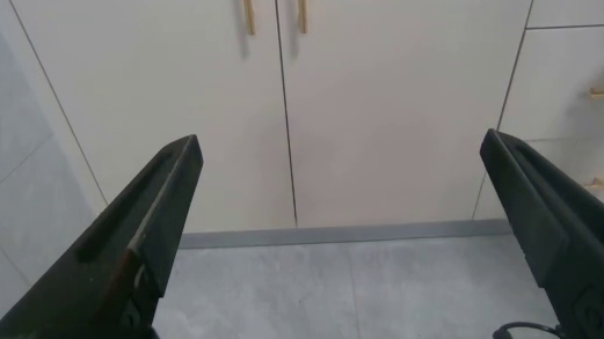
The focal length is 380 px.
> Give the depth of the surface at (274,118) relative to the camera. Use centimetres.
68.2
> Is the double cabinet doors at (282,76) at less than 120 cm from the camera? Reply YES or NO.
YES.
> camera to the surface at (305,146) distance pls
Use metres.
0.723
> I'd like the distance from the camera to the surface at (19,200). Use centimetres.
59.7
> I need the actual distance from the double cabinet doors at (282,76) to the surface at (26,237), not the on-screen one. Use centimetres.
48.3
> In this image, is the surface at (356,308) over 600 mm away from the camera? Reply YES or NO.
YES.
